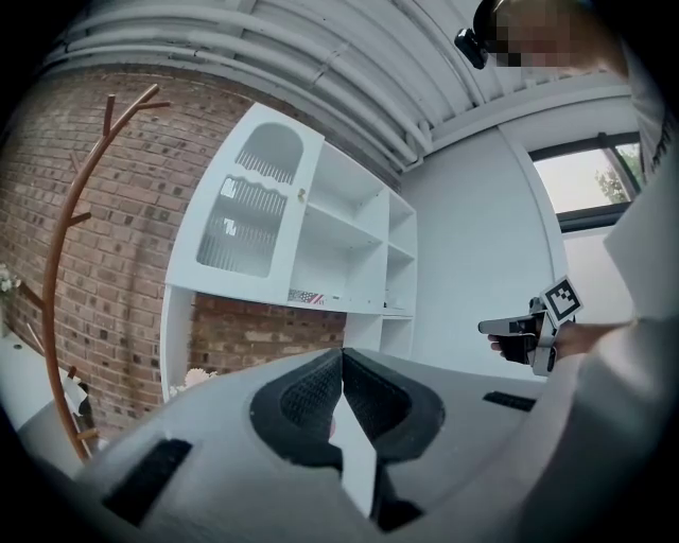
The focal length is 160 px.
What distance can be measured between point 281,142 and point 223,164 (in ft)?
0.71

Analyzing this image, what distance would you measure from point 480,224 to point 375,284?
2.973 feet

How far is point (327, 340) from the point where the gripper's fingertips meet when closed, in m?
0.81

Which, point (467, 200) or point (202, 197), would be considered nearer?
point (202, 197)

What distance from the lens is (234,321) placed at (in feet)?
1.93

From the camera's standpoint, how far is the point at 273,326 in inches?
26.82

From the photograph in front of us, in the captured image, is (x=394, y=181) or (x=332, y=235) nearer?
(x=332, y=235)

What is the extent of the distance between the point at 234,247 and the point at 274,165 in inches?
11.00

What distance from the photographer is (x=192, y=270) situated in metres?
0.28

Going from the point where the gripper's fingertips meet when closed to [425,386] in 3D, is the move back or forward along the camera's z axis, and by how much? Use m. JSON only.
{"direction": "back", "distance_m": 0.053}

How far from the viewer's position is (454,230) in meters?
1.01

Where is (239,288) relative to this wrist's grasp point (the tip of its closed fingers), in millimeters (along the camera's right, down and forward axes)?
(-249, -12, 235)

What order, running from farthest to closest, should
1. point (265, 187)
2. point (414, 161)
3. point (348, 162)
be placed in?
point (414, 161) → point (348, 162) → point (265, 187)

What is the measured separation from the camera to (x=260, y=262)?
385mm

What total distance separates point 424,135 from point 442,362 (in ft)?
5.93

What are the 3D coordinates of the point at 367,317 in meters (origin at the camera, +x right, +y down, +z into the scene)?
(0.124, 0.209, 0.705)

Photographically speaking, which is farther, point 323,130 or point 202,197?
point 323,130

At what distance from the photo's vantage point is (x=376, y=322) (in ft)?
2.16

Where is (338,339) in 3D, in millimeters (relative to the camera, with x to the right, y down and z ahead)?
(-7, 397, 886)

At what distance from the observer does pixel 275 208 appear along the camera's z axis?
1.361 ft

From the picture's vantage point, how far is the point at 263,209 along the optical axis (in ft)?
1.30

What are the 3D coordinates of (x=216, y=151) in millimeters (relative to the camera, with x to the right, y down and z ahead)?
(-601, -590, 554)

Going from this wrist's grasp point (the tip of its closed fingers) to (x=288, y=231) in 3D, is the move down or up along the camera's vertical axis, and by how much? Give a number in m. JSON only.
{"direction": "up", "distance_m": 0.165}

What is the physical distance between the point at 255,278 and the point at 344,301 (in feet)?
1.16

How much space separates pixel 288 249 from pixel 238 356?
0.54 metres

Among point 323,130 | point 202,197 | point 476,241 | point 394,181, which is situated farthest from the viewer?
point 394,181

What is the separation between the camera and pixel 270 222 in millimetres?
406
